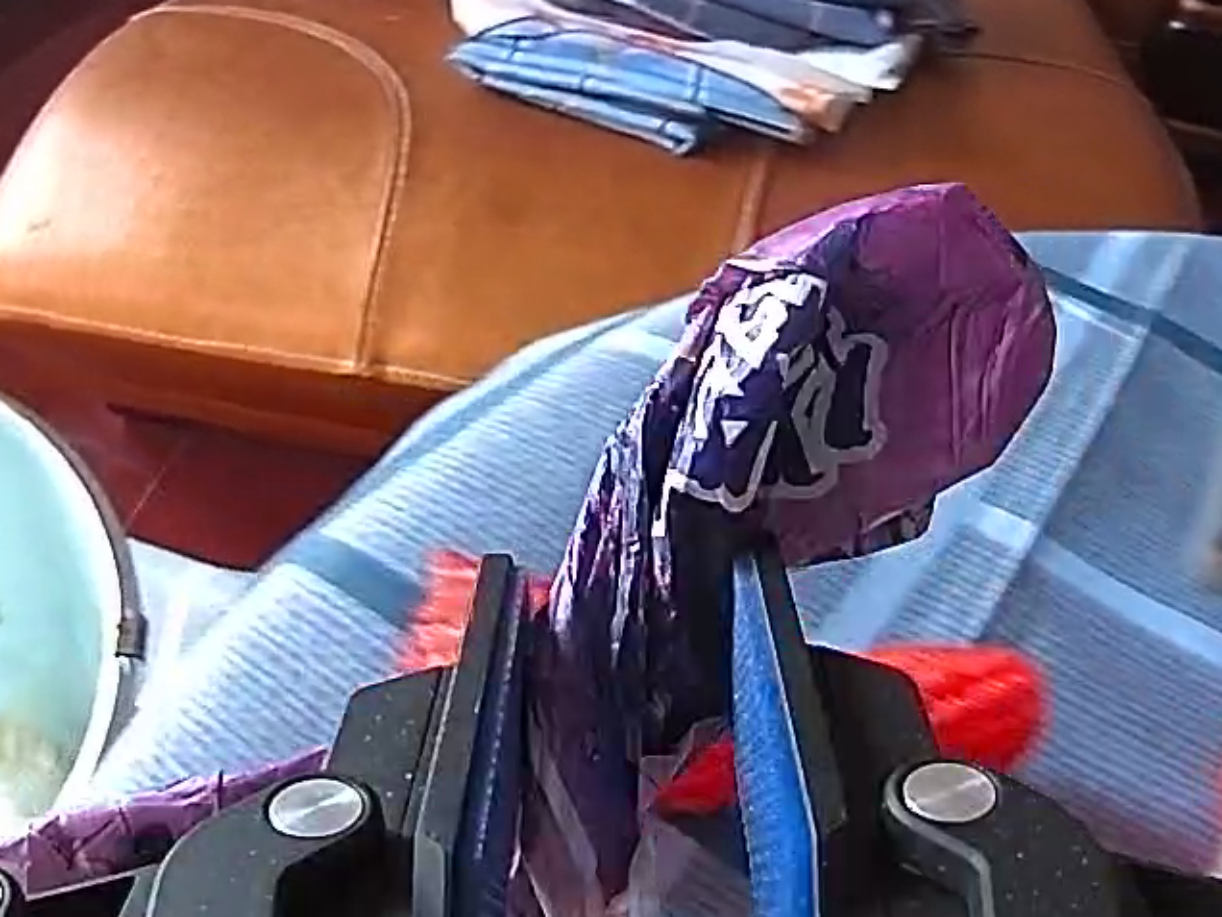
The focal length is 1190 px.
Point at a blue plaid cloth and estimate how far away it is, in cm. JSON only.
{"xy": [675, 100], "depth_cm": 87.0}
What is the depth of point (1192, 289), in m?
0.337
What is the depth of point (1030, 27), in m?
1.138
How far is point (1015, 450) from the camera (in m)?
0.279
